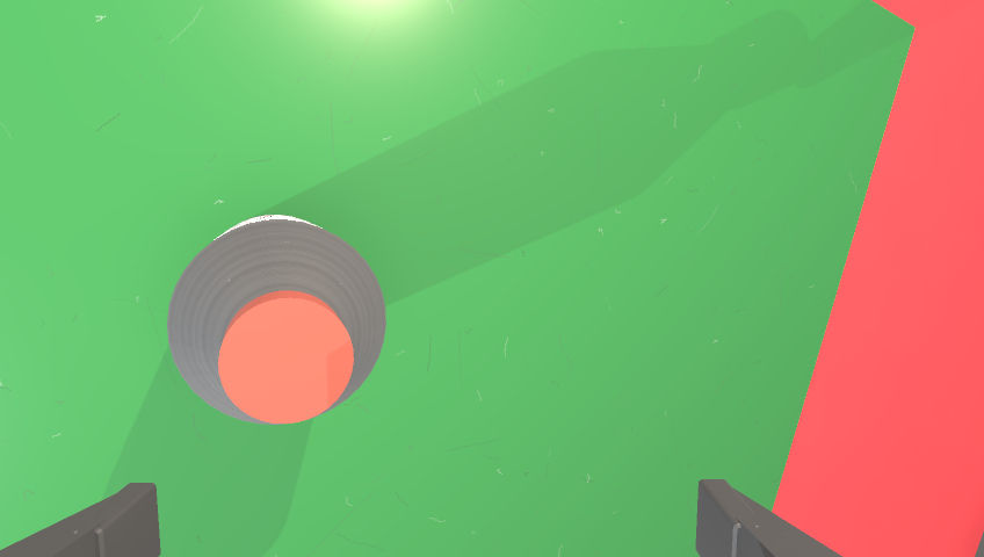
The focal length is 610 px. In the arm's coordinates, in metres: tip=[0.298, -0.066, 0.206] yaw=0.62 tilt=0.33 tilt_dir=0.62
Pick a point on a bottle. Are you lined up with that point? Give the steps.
Bottle: pixel (276, 331)
Going straight down, the gripper lands at: (330, 327)
Error right in the picture ≈ -0.026 m
Error up in the picture ≈ 0.031 m
Picture right, in the arm's axes = (cos(yaw), sin(yaw)) = (cos(0.62), sin(0.62)) = (0.814, 0.581)
Picture up, in the arm's axes = (-sin(yaw), cos(yaw)) = (-0.581, 0.814)
Move = error right * picture right + error up * picture up = -0.026 * (0.814, 0.581) + 0.031 * (-0.581, 0.814) = (-0.039, 0.010) m
Goal = tip + move = (0.298, -0.066) + (-0.039, 0.010) = (0.259, -0.056) m
Length of the move = sqrt((-0.039)^2 + 0.010^2) = 0.040 m
Lined up (within 0.02 m)? 0.040 >= 0.02, so no
